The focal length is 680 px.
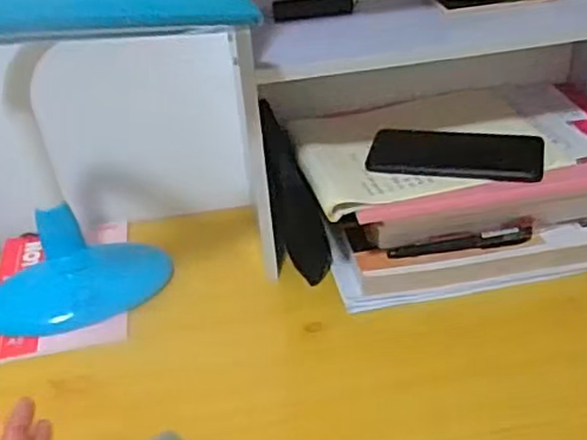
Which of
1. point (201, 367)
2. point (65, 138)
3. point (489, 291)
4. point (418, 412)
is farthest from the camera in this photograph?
point (65, 138)

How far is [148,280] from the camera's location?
0.690 metres

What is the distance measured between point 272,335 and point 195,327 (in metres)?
0.076

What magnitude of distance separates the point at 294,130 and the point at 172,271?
20.0 cm

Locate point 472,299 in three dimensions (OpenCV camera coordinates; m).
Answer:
(0.174, 0.079, 0.653)

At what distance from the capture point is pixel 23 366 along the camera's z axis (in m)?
0.589

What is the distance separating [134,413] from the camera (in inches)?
21.67

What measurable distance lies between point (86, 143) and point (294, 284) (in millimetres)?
292

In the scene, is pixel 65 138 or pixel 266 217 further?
pixel 65 138

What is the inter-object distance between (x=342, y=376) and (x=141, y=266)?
250 mm

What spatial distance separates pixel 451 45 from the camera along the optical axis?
2.225 feet

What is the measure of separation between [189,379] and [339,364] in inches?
5.25

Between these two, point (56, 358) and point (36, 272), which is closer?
point (56, 358)

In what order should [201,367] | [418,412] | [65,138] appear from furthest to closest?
[65,138] > [201,367] > [418,412]

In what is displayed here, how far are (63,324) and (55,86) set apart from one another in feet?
0.860

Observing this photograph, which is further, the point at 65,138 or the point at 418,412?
the point at 65,138

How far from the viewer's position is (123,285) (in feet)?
2.250

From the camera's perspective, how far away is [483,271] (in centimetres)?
66.5

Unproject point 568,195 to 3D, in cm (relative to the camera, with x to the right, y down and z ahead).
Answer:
(25.4, -2.0, 63.0)

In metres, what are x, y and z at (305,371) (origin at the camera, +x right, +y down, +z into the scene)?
(0.011, 0.137, 0.593)

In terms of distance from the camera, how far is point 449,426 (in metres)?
0.525

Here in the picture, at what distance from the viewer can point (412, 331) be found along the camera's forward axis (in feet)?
2.011

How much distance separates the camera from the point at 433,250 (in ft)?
2.182
